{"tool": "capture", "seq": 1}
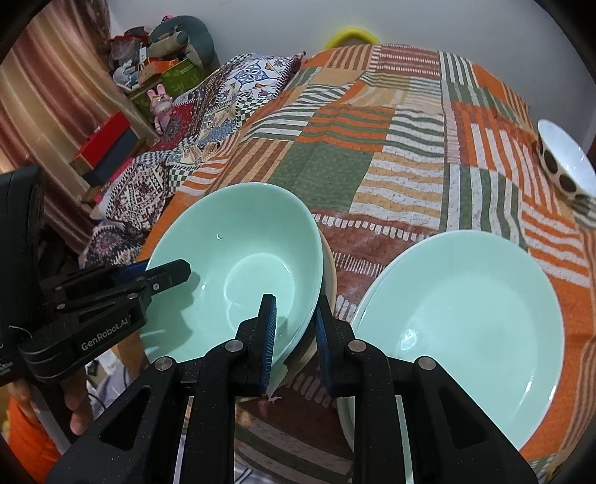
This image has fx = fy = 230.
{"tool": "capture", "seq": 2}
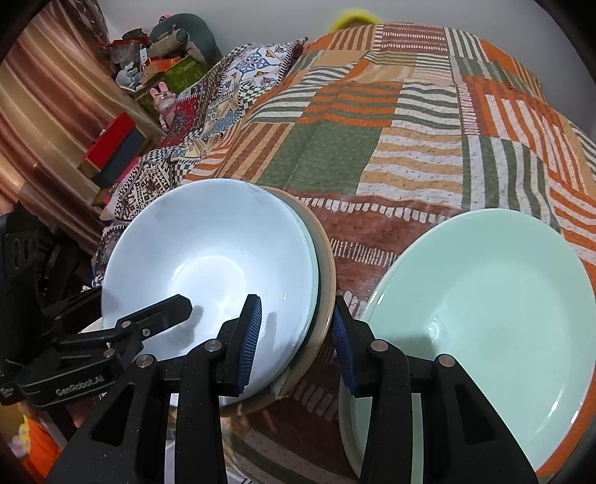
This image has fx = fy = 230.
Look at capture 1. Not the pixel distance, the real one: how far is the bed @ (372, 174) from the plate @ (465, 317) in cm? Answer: 16.1 centimeters.
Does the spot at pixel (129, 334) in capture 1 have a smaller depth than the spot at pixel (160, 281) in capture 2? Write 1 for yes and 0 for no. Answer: 1
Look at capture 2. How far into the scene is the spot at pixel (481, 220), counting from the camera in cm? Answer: 10.2 centimeters.
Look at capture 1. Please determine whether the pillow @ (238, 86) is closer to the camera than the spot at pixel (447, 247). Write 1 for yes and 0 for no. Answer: 0
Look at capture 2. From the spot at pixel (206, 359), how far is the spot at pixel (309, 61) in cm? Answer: 61.4 centimeters.
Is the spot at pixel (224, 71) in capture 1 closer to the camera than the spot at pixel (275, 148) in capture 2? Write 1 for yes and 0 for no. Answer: 0
